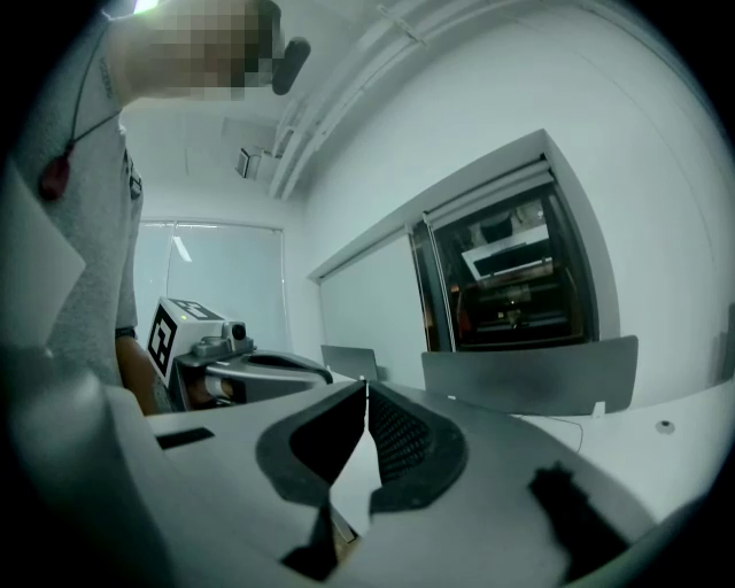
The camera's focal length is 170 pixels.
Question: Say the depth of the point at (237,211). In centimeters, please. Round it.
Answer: 152

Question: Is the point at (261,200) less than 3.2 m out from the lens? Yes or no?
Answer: Yes

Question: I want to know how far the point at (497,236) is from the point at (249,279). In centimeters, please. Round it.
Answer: 207

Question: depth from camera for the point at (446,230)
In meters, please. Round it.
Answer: 0.94

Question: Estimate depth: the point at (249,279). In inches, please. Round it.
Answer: 61

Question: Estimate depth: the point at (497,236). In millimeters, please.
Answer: 778

